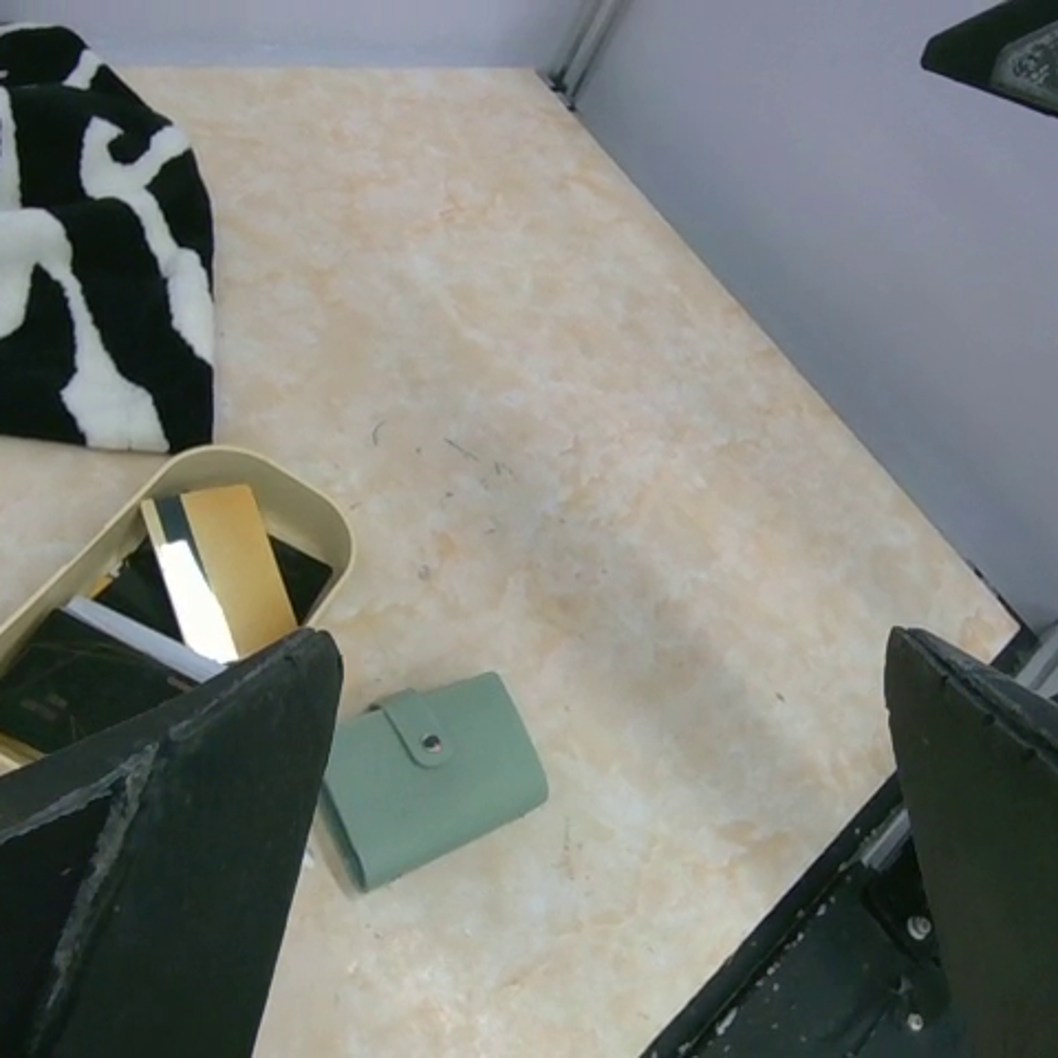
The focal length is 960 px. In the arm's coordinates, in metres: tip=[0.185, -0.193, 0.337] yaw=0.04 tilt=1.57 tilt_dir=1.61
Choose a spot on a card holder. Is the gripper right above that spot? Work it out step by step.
Card holder: pixel (433, 765)
Where the gripper would land: (249, 1054)
Error right in the picture ≈ 0.053 m
Error up in the picture ≈ 0.127 m
Picture right, in the arm's axes = (cos(yaw), sin(yaw)) = (cos(0.04), sin(0.04)) = (0.999, 0.040)
Picture up, in the arm's axes = (-sin(yaw), cos(yaw)) = (-0.040, 0.999)
Move = error right · picture right + error up · picture up = 0.053 · (0.999, 0.040) + 0.127 · (-0.040, 0.999) = (0.048, 0.129) m
Target = tip + move = (0.185, -0.193) + (0.048, 0.129) = (0.233, -0.064) m
Length of the move = √(0.048² + 0.129²) = 0.138 m
Lined up (within 0.02 m)? 0.138 ≥ 0.02, so no
